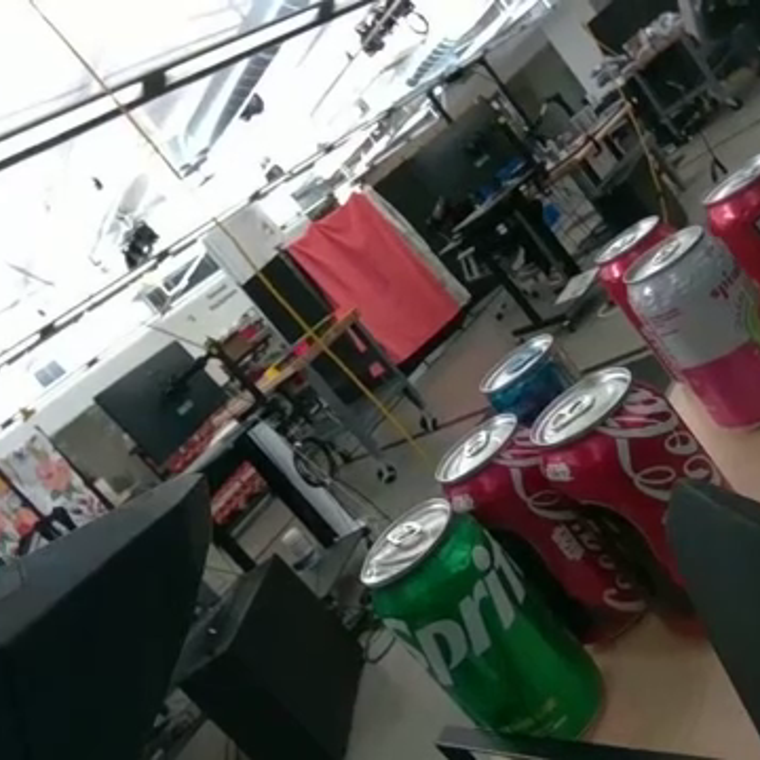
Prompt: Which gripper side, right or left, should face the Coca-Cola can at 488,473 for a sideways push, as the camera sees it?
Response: Right.

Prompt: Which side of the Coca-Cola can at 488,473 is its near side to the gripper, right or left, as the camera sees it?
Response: Left.

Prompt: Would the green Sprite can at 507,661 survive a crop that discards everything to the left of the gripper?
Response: Yes.

